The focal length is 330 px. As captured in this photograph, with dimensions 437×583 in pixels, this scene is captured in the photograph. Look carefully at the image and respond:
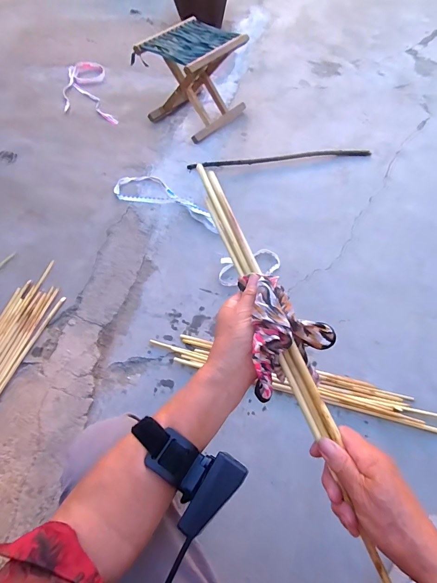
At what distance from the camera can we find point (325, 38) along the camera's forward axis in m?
1.610

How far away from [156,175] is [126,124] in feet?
1.119

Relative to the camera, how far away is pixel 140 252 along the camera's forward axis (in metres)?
0.994

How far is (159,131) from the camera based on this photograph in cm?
128.0

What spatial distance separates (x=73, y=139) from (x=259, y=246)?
0.874 m

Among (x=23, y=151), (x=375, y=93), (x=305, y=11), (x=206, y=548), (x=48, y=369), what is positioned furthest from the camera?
(x=305, y=11)

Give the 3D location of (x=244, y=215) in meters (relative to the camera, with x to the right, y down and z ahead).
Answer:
(0.084, -0.247, 1.074)

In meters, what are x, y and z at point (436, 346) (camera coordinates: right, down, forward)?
(0.528, 0.132, 0.797)

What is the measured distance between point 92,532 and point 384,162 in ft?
4.172

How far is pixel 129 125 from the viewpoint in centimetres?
131.6

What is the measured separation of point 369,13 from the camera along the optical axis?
1708 millimetres

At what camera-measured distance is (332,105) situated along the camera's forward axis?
1318 millimetres

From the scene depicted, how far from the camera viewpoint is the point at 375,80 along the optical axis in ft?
4.604

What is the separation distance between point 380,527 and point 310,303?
0.673 meters

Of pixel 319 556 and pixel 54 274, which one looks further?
pixel 54 274

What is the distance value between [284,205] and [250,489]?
821 millimetres

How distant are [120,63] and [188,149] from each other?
92.4cm

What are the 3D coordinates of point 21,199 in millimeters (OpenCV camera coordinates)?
(-661, -308, 1107)

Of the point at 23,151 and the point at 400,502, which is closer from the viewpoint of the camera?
the point at 400,502

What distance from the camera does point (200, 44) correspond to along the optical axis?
3.577 feet

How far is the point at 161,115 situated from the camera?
4.209ft

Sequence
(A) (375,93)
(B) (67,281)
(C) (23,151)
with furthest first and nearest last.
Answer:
(A) (375,93), (C) (23,151), (B) (67,281)

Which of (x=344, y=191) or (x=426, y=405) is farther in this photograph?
(x=344, y=191)
